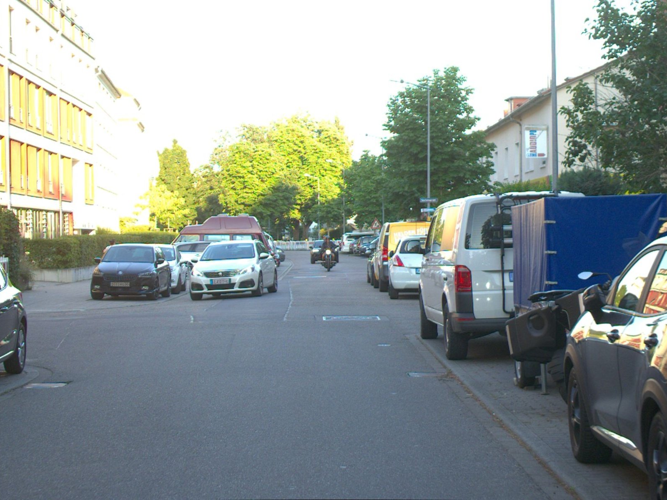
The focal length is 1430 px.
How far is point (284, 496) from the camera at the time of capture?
27.8ft

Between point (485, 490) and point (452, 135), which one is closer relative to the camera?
point (485, 490)

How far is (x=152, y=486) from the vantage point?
28.8 ft

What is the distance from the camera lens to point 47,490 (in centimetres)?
884

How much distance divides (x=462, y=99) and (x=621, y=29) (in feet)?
165

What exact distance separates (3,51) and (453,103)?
21.7 m

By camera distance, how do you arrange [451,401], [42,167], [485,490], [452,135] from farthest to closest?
[42,167] > [452,135] > [451,401] > [485,490]

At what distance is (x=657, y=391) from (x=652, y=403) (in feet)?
1.67

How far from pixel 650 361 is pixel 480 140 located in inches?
2463

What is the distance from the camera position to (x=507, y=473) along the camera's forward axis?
9.37m

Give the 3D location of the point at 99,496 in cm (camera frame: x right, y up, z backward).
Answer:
(-139, -146, -848)

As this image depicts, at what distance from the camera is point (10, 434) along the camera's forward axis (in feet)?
38.4

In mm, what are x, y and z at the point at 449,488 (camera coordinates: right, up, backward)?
(713, -1454, -8765)

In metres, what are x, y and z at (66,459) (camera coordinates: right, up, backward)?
(-1.88, -1.47, -10.06)

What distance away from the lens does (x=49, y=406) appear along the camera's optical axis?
13670 millimetres

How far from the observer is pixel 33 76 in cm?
7561

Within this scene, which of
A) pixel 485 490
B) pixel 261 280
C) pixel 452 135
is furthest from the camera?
pixel 452 135

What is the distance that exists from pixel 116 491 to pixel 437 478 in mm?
2038

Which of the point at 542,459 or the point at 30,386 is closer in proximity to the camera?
the point at 542,459

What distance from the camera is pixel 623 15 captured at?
64.1 feet

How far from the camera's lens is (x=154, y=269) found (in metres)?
37.0

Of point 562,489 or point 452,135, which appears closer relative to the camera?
point 562,489

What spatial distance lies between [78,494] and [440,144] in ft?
198
